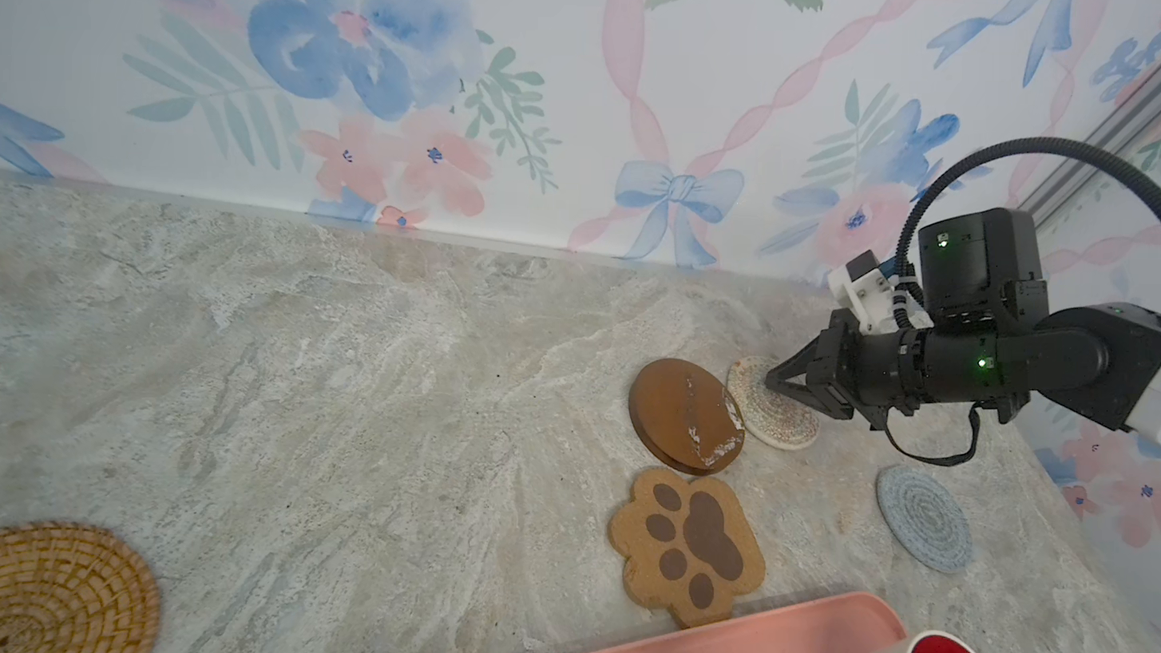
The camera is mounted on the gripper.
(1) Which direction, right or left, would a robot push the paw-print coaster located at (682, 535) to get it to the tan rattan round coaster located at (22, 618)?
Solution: left
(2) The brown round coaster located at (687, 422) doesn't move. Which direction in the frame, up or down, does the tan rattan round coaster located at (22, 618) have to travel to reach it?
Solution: up
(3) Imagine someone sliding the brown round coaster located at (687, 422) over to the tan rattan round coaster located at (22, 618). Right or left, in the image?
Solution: left
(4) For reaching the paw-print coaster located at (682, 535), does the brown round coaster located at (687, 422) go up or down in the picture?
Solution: down
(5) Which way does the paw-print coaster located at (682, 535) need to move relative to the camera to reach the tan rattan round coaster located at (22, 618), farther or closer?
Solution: closer
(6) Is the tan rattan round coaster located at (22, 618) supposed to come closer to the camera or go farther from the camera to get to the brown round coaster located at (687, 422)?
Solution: farther
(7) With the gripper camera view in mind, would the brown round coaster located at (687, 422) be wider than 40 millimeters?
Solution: Yes.
